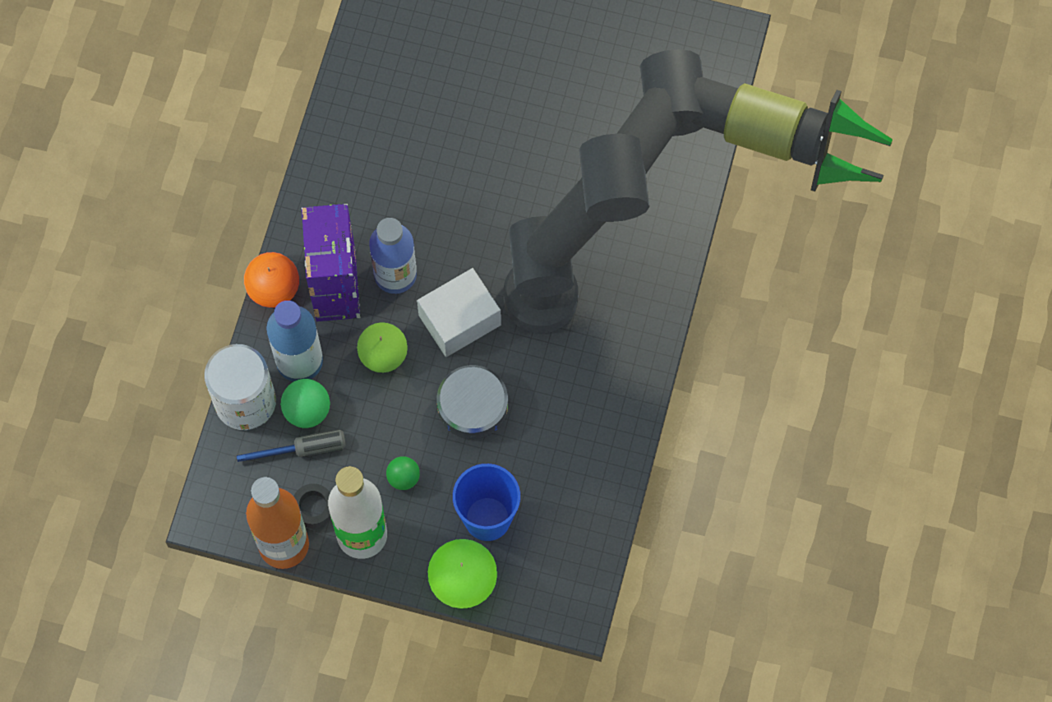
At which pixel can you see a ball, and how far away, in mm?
(403, 473), 3002 mm

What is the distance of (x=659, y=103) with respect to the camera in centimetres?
280.9

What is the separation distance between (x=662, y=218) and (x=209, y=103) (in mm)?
1173

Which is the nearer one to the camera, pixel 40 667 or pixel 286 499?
pixel 286 499

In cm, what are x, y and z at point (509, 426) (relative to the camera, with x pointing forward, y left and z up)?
(306.3, 1.9, -9.0)

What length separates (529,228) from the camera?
2.957 metres

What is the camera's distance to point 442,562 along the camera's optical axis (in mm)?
2937

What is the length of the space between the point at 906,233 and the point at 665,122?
1289 millimetres

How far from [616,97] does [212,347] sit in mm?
1003

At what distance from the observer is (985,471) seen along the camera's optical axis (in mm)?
3881

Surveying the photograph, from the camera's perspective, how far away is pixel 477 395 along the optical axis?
3.038 m

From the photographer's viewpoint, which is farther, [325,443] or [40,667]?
[40,667]

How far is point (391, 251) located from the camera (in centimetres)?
300.7

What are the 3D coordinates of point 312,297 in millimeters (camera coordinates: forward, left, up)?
(3027, 253, 63)

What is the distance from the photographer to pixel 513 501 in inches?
116.97

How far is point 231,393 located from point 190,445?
95.4cm

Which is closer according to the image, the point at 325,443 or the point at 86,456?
the point at 325,443

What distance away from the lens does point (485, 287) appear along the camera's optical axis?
3062 millimetres
